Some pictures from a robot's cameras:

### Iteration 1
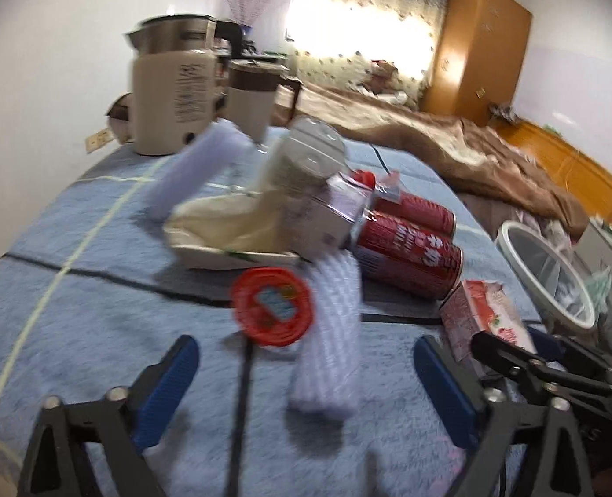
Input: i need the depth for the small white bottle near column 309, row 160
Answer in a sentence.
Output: In this image, the depth of the small white bottle near column 309, row 160 is roughly 17.5 cm.
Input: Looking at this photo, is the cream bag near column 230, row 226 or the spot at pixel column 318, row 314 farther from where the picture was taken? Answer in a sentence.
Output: As for the cream bag near column 230, row 226 and the spot at pixel column 318, row 314, the farther away is the cream bag near column 230, row 226.

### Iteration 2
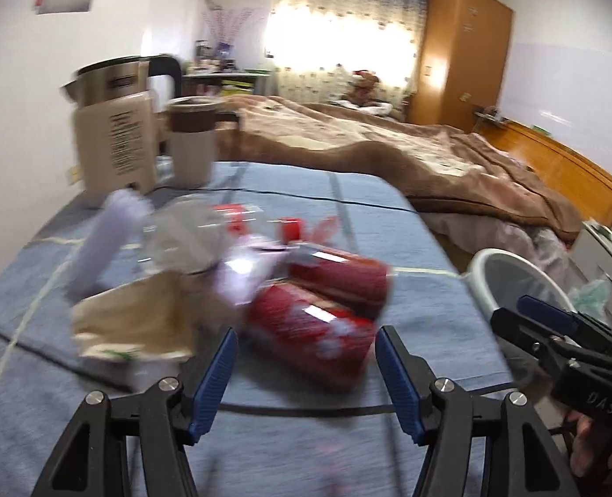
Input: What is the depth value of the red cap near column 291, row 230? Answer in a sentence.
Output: Relative to the camera, the red cap near column 291, row 230 sits at a depth of 25.7 cm.
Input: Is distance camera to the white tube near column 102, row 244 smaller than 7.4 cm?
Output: no
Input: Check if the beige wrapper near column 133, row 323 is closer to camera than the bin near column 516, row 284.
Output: yes
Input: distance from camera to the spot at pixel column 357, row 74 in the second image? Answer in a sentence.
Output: The spot at pixel column 357, row 74 in the second image sits 224.7 cm from the camera.

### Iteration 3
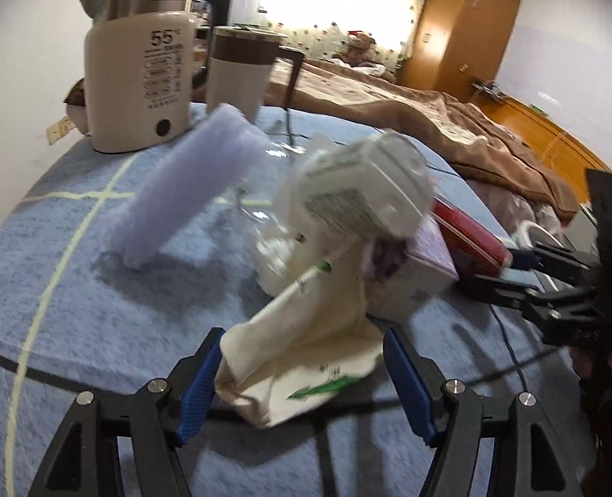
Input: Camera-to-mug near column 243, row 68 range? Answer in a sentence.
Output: The mug near column 243, row 68 appears at a camera distance of 25.7 cm.
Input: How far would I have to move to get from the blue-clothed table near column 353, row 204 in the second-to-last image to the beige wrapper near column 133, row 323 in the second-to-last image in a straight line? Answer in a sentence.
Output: distance from the blue-clothed table near column 353, row 204 in the second-to-last image to the beige wrapper near column 133, row 323 in the second-to-last image is roughly 33.3 cm
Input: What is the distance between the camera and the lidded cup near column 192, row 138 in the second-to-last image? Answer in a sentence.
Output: As far as I can tell, the lidded cup near column 192, row 138 in the second-to-last image is 34.1 cm from the camera.

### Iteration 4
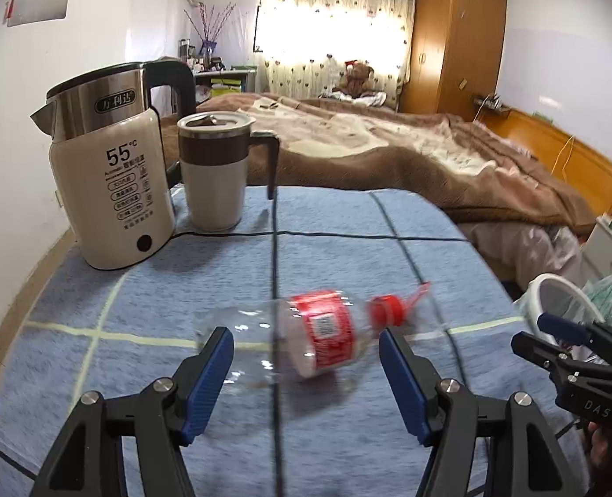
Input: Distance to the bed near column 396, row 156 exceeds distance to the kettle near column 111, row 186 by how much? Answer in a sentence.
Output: The distance from the camera to the bed near column 396, row 156 minus the distance to the kettle near column 111, row 186 comes out to 39.6 cm.

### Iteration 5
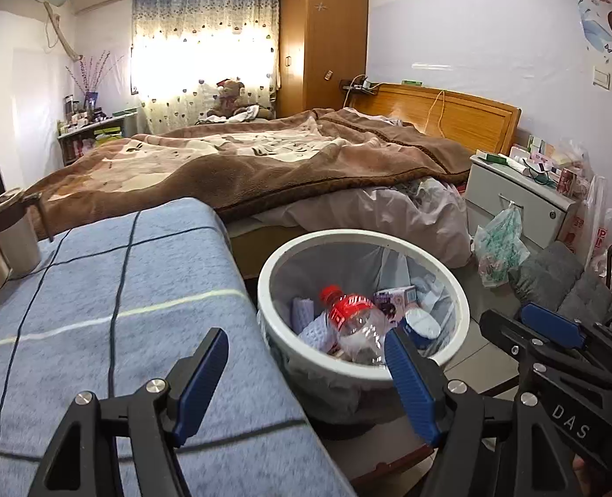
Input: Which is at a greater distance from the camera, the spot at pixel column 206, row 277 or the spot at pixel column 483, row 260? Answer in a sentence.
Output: Between the spot at pixel column 483, row 260 and the spot at pixel column 206, row 277, the one that lies farther from the camera is the spot at pixel column 483, row 260.
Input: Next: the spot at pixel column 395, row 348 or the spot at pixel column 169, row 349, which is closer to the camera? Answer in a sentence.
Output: Of the spot at pixel column 169, row 349 and the spot at pixel column 395, row 348, the one nearer the lens is the spot at pixel column 395, row 348.
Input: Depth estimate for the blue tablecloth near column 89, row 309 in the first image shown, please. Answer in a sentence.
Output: The depth at the blue tablecloth near column 89, row 309 in the first image shown is 13.6 cm.

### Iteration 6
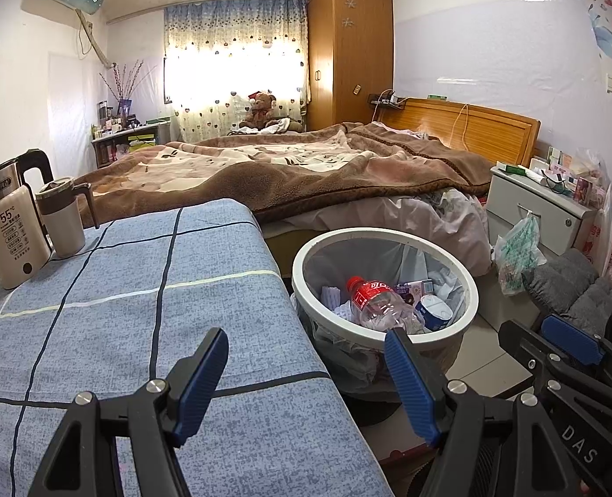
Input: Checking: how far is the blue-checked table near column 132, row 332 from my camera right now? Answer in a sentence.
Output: From the lens, the blue-checked table near column 132, row 332 is about 23.0 cm away.
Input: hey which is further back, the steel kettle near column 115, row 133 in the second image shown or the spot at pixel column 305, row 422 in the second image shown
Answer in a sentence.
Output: Between the steel kettle near column 115, row 133 in the second image shown and the spot at pixel column 305, row 422 in the second image shown, the more distant from the lens is the steel kettle near column 115, row 133 in the second image shown.
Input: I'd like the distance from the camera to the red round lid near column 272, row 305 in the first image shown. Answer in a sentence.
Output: The z-distance from the camera to the red round lid near column 272, row 305 in the first image shown is 14.2 cm.
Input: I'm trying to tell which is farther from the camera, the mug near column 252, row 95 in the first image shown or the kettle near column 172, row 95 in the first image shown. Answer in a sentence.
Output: Comparing the kettle near column 172, row 95 in the first image shown and the mug near column 252, row 95 in the first image shown, the more distant object is the mug.
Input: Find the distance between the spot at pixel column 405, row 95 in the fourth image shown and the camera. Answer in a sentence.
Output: The spot at pixel column 405, row 95 in the fourth image shown has a depth from the camera of 220.1 cm.
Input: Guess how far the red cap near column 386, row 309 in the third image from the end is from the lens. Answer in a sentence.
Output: As far as I can tell, the red cap near column 386, row 309 in the third image from the end is 20.3 cm from the camera.
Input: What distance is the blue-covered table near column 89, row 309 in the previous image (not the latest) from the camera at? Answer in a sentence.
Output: The blue-covered table near column 89, row 309 in the previous image (not the latest) is at a depth of 22.7 cm.
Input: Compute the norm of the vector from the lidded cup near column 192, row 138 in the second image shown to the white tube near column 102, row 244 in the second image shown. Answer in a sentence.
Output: The Euclidean distance from the lidded cup near column 192, row 138 in the second image shown to the white tube near column 102, row 244 in the second image shown measures 22.7 cm.
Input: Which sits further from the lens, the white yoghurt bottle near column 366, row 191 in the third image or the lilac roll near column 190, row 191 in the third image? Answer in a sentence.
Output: Comparing the white yoghurt bottle near column 366, row 191 in the third image and the lilac roll near column 190, row 191 in the third image, the more distant object is the lilac roll.
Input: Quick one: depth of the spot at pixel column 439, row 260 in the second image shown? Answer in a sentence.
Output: The camera is separated from the spot at pixel column 439, row 260 in the second image shown by 31.6 cm.
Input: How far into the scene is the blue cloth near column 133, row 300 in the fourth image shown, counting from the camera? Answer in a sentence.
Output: The distance between the camera and the blue cloth near column 133, row 300 in the fourth image shown comes out to 22.2 cm.
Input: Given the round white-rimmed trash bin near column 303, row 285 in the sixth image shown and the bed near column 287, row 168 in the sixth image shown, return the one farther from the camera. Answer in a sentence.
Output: Out of the round white-rimmed trash bin near column 303, row 285 in the sixth image shown and the bed near column 287, row 168 in the sixth image shown, the one further from the camera is the bed.
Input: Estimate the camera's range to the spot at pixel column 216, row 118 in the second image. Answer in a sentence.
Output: The spot at pixel column 216, row 118 in the second image has a depth from the camera of 35.0 cm.
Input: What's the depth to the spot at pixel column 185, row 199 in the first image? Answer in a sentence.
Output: Measured from the camera, the spot at pixel column 185, row 199 in the first image is 21.9 cm away.
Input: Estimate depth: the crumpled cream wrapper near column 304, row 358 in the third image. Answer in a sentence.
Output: The crumpled cream wrapper near column 304, row 358 in the third image appears at a camera distance of 11.3 cm.
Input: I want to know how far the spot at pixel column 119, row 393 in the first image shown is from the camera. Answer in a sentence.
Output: Along the camera's viewing axis, the spot at pixel column 119, row 393 in the first image shown is 6.2 cm out.
